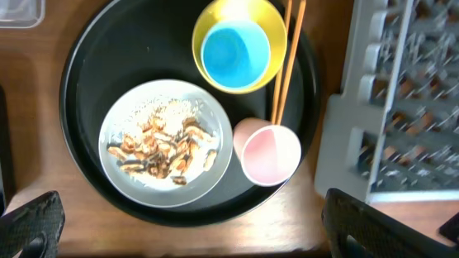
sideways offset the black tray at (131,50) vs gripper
left by 8.6cm
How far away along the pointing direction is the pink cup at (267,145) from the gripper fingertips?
roughly 23.3cm
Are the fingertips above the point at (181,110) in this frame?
no
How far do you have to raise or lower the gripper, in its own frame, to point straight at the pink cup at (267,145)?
down by 13.1cm
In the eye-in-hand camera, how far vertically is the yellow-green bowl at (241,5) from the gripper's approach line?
up by 4.2cm
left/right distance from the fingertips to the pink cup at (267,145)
right by 9.6cm
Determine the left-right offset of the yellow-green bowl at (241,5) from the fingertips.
right by 5.6cm
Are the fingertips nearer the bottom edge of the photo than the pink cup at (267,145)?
yes
